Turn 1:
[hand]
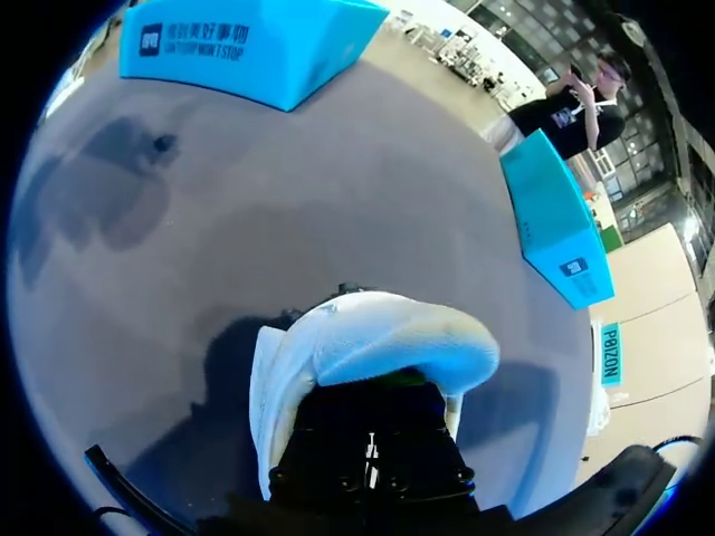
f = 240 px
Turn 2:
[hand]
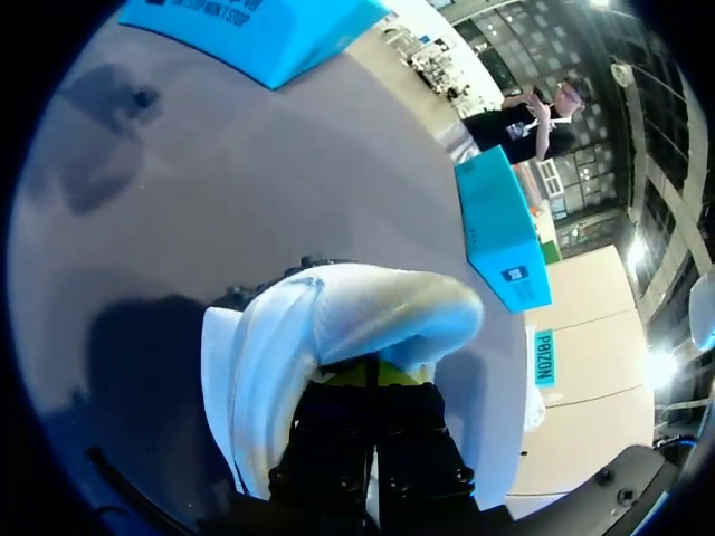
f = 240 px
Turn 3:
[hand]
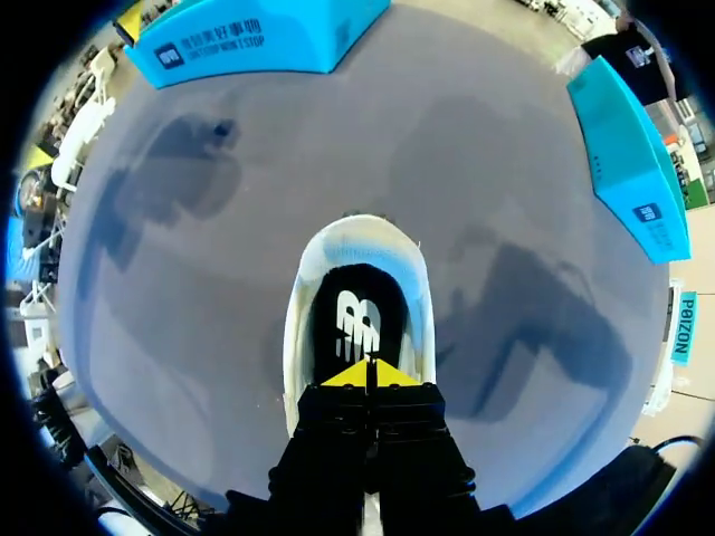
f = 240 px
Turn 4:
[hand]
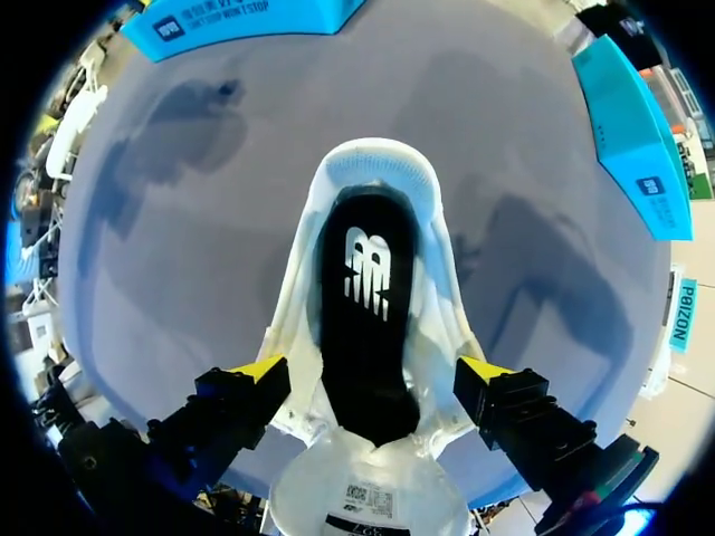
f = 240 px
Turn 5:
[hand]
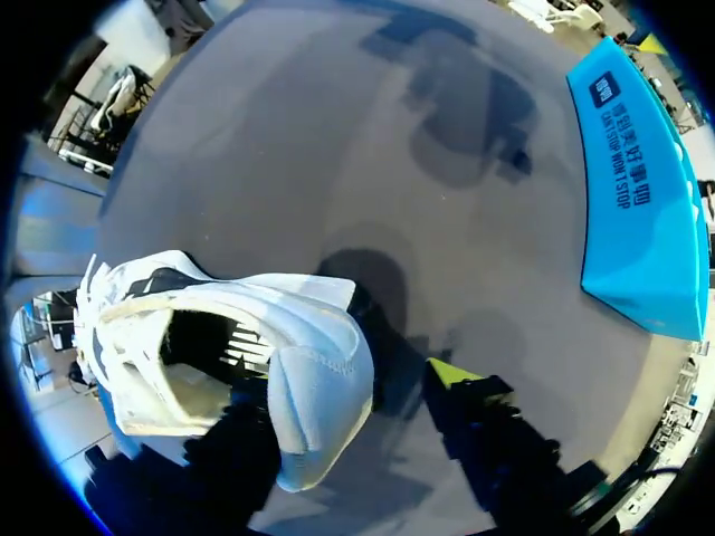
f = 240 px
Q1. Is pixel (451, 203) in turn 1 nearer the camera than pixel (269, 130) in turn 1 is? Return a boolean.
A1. False

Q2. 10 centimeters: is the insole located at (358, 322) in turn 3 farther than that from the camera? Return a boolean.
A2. True

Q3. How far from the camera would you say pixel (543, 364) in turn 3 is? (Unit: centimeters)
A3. 20.3

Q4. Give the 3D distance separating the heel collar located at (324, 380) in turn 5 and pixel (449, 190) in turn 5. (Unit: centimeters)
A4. 15.7

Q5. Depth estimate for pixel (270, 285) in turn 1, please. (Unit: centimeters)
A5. 14.6

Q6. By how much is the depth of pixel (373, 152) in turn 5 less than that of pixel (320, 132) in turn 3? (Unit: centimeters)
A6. 2.8

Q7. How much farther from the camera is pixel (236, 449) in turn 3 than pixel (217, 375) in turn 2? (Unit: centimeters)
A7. 8.1

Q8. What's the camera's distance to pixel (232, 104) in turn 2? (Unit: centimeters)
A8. 13.9

